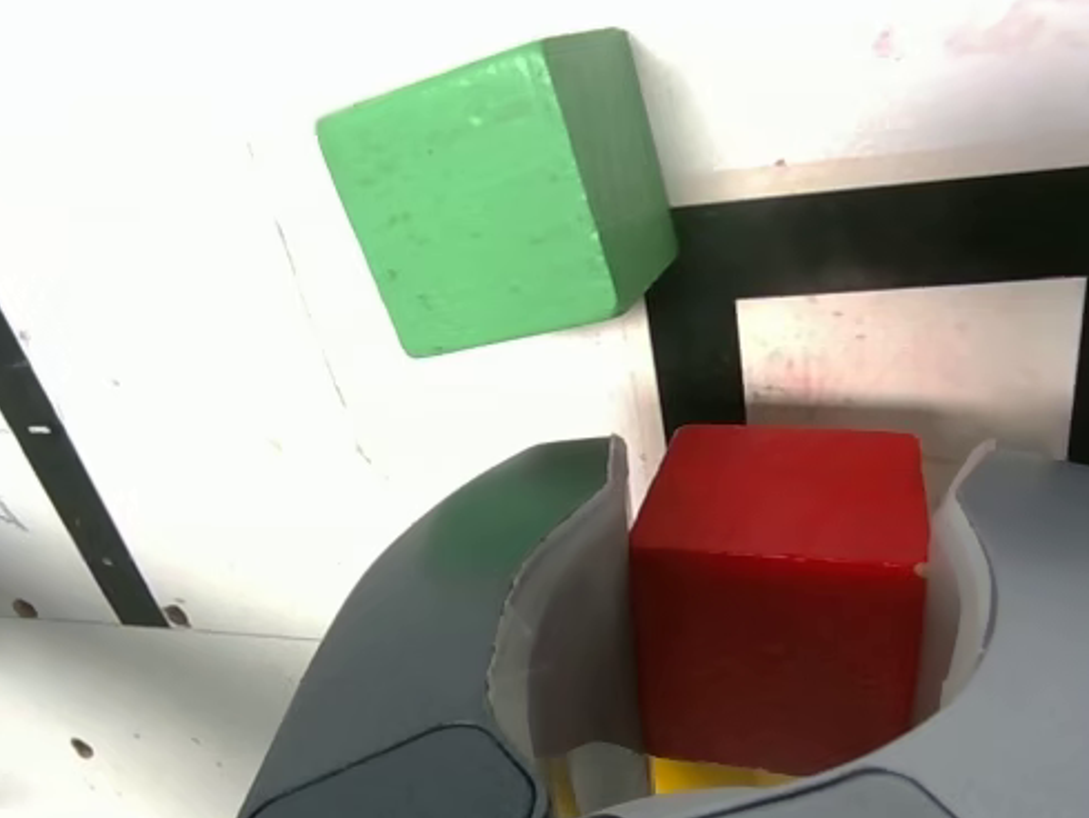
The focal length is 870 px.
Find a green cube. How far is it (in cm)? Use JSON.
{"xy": [501, 181], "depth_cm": 12.6}
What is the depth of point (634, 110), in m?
0.15
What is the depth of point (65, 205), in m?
0.20
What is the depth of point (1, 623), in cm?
29.4
